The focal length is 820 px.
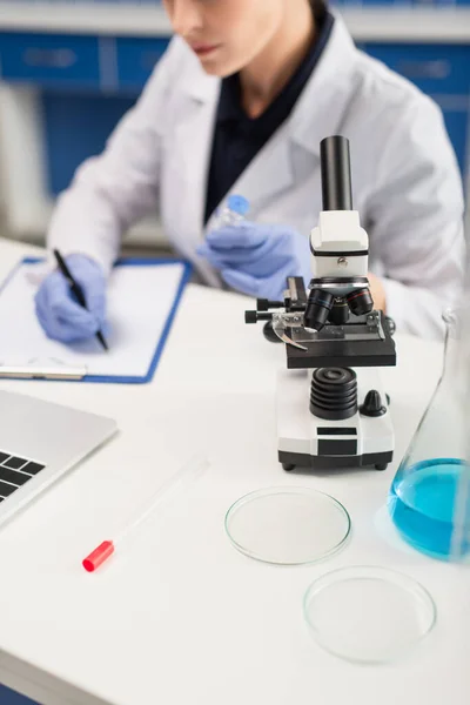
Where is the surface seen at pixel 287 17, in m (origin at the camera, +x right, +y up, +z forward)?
(0.09, 0.56, 1.37)

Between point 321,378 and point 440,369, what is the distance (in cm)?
27

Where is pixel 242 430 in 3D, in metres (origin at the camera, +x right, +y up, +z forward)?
(0.01, -0.09, 0.90)

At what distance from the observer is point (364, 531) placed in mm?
744

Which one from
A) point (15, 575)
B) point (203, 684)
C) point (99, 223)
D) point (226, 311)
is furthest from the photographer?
point (99, 223)

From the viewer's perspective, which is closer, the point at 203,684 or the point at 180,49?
the point at 203,684

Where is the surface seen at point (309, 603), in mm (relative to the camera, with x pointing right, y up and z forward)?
(60, -201, 658)

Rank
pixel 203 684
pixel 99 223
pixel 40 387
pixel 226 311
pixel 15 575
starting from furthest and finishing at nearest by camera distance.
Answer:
pixel 99 223 → pixel 226 311 → pixel 40 387 → pixel 15 575 → pixel 203 684

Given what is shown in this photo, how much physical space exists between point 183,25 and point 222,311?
0.42 meters

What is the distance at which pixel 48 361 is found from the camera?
1.06 meters

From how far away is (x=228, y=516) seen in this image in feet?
2.49

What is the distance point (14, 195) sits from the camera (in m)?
3.40

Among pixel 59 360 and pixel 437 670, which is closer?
pixel 437 670

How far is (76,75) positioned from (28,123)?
0.45m

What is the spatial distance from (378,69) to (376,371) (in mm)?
732

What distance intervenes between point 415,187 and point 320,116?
0.66 ft

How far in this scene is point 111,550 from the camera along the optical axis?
0.72m

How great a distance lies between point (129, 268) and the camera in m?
1.40

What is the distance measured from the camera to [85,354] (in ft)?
3.57

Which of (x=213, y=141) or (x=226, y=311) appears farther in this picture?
(x=213, y=141)

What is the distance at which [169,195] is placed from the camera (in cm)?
159

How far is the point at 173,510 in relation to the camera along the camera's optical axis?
772 millimetres

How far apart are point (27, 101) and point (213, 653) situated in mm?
3129
